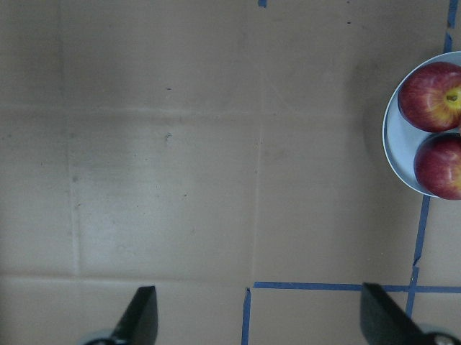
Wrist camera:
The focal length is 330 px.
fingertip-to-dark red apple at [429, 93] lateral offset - 7.8 inches to the right
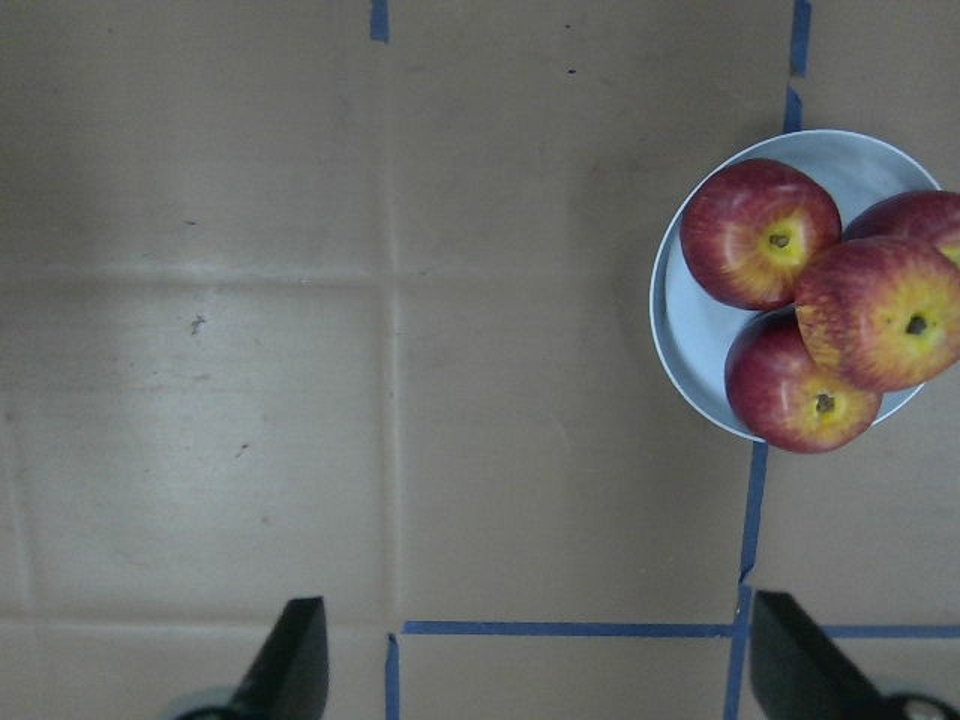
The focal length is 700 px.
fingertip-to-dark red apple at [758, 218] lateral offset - 4.7 inches to the right
